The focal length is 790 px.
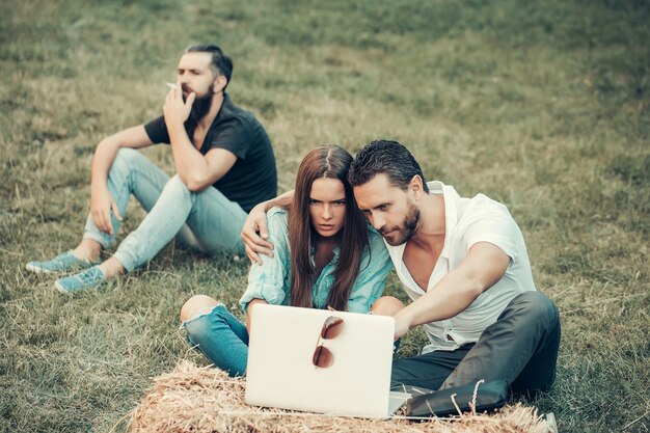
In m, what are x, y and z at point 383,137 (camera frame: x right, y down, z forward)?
(0.60, -0.80, 8.09)

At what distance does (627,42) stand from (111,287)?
861 cm

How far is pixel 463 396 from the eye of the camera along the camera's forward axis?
10.9 ft

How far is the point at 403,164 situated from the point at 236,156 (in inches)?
80.0

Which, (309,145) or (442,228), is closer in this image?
(442,228)

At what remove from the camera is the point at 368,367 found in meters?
3.26

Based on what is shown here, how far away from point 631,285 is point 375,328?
284 cm

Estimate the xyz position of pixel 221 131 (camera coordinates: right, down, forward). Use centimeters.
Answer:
(-75, -62, 578)

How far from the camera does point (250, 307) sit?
13.1 feet

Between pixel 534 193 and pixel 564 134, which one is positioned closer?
pixel 534 193

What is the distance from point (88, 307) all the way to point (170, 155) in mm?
2858

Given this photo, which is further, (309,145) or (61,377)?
(309,145)

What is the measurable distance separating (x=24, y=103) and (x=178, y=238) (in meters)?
3.42

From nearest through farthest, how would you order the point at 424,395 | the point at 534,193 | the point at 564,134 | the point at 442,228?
the point at 424,395 → the point at 442,228 → the point at 534,193 → the point at 564,134

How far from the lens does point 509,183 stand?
732cm

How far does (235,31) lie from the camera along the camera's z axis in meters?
11.1

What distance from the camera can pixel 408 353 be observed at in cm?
477

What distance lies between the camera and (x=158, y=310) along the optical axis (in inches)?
196

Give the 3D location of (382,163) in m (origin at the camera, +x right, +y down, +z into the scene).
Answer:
(0.28, -0.26, 3.91)

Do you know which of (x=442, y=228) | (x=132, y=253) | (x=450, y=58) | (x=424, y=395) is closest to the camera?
(x=424, y=395)

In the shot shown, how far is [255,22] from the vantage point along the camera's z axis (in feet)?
37.5

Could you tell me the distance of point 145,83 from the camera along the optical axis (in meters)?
9.26

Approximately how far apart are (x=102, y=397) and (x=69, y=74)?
602 cm
